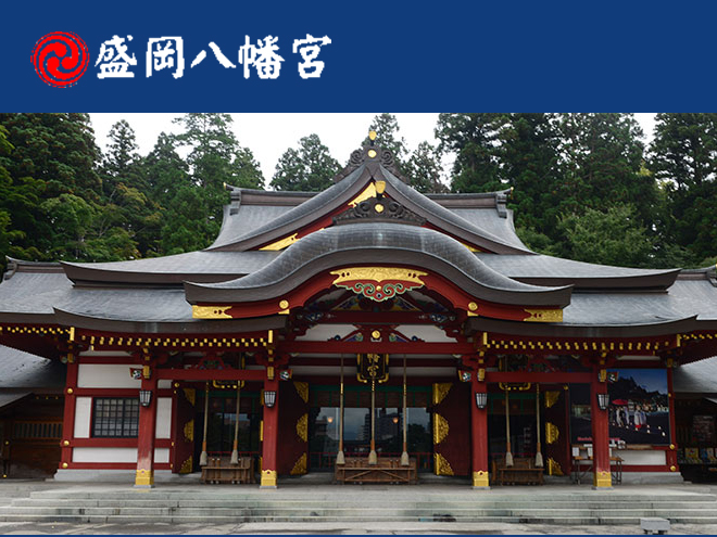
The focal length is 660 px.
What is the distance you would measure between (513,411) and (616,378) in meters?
3.09

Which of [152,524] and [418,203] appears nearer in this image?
[152,524]

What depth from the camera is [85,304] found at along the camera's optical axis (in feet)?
52.1

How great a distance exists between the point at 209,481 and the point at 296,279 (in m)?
5.73

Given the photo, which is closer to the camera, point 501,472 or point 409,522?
point 409,522

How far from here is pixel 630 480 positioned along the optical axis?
1620 cm

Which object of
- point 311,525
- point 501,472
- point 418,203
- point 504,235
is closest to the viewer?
point 311,525

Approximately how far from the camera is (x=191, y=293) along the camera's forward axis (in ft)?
44.5

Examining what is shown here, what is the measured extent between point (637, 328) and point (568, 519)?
4134 mm

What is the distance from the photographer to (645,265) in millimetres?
37250

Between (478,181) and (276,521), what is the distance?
123 feet

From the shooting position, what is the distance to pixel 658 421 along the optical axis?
16.5 meters

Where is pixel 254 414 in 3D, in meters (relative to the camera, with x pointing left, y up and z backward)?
(2.67, -3.77, -16.89)

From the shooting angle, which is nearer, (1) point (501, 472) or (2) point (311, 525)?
(2) point (311, 525)

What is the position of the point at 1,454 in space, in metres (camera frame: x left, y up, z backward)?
(9.69, -5.04, -17.83)

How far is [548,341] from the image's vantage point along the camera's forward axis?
14062mm

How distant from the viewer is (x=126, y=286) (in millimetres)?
17266

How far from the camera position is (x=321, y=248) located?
543 inches

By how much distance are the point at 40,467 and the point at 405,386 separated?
1040cm

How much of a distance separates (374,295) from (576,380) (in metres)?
4.92

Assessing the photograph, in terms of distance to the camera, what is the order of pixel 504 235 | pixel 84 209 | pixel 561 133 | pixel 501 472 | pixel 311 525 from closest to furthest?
pixel 311 525 < pixel 501 472 < pixel 504 235 < pixel 84 209 < pixel 561 133

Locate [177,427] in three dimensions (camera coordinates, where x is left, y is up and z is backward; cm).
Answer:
(449, -396, -1630)

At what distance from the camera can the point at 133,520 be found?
40.7ft
